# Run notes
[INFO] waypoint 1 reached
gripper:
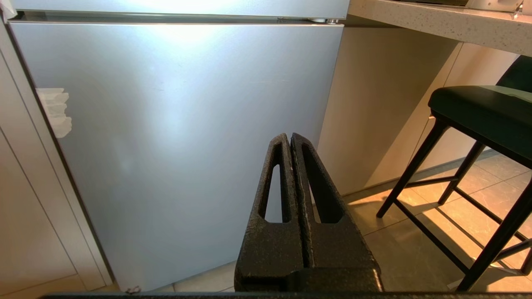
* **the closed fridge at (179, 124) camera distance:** 58.7 centimeters
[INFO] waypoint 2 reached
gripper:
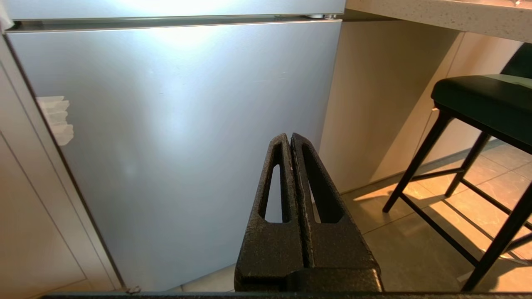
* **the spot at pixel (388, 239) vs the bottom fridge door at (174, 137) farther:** The spot at pixel (388, 239)
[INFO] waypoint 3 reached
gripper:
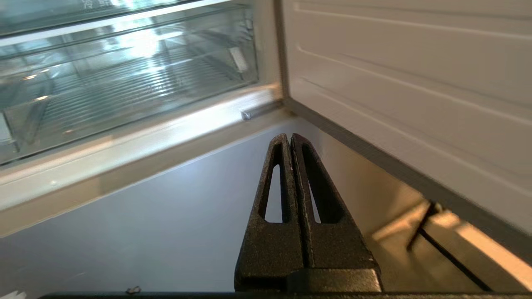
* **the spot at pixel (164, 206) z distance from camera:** 47.5 centimeters
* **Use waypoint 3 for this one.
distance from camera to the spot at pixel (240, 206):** 56.9 centimeters
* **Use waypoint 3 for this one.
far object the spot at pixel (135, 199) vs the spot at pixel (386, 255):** The spot at pixel (386, 255)
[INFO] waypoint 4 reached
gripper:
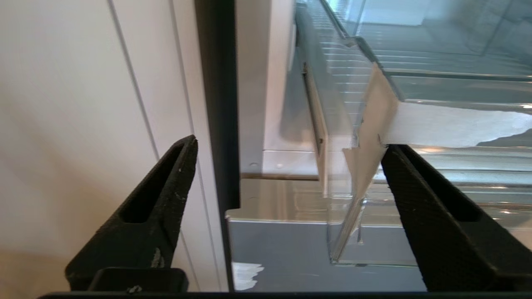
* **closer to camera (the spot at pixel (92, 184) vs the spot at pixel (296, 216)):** The spot at pixel (296, 216)
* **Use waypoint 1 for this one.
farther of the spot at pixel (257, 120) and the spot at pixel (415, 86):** The spot at pixel (415, 86)
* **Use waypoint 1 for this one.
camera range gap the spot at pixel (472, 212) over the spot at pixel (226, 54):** 80.3 centimeters
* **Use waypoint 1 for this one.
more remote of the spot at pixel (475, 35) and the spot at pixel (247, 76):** The spot at pixel (247, 76)
